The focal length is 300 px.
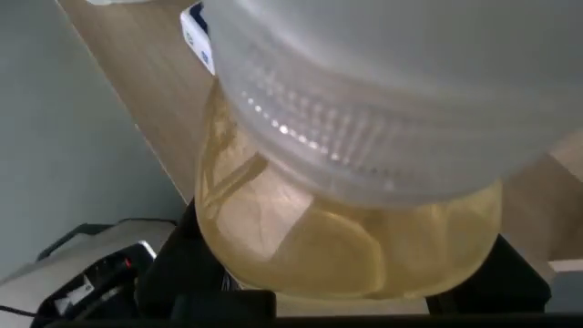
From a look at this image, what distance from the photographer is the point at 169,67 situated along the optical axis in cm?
45.8

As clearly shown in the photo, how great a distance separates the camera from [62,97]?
3.833 ft

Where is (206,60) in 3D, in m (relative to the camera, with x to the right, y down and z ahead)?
(-0.124, -0.152, 0.438)

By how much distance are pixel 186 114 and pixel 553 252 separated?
50.2 cm

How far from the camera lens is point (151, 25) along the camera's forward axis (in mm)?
488

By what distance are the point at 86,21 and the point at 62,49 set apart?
1.07m

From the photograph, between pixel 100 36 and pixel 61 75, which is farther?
pixel 61 75

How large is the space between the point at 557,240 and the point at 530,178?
97mm

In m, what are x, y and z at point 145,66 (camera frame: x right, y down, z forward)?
(-0.223, -0.150, 0.455)

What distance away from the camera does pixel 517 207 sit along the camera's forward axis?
403 mm

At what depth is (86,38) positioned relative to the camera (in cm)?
46.5

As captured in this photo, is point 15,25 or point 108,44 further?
point 15,25

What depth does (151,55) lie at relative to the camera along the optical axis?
0.46 metres

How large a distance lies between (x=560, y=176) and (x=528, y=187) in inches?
2.05

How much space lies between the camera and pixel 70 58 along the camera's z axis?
1.25 metres

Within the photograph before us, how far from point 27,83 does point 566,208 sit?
1.66 metres

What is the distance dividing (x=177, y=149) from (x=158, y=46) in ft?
0.63

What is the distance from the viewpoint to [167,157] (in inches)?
15.72

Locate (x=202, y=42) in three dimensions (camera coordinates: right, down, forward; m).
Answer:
(-0.123, -0.170, 0.415)

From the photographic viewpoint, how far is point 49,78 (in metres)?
1.19
